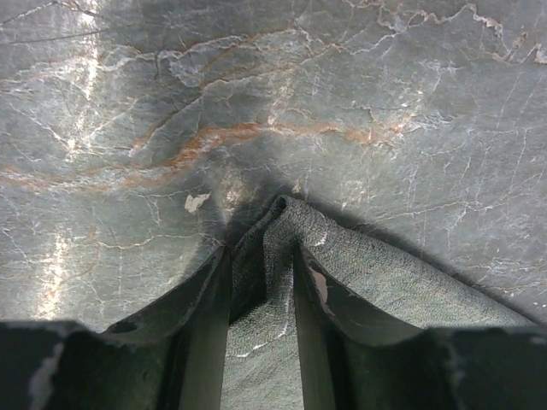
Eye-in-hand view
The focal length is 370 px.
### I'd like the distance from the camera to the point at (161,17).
0.096 metres

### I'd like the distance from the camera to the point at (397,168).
0.146 metres

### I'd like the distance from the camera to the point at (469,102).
0.135 metres

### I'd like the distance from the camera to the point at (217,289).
0.097 metres

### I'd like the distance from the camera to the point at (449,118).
0.137 metres

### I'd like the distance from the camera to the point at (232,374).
0.208 metres

